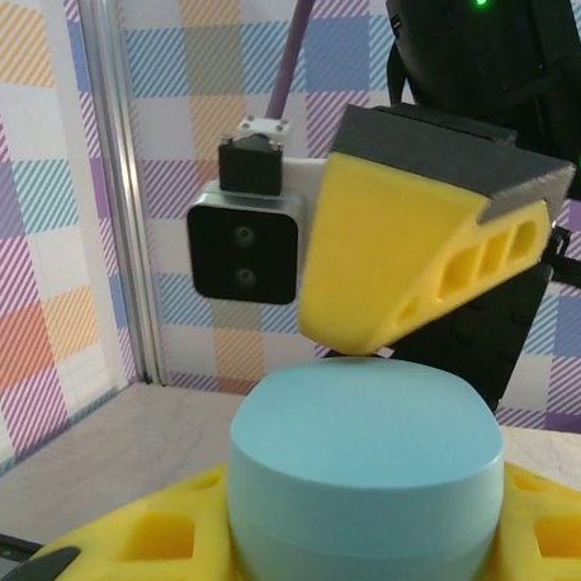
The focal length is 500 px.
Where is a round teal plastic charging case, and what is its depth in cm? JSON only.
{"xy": [367, 462], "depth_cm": 5.9}
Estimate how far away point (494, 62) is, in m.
0.192
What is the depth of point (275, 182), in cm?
18.0
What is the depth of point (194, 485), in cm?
7.6
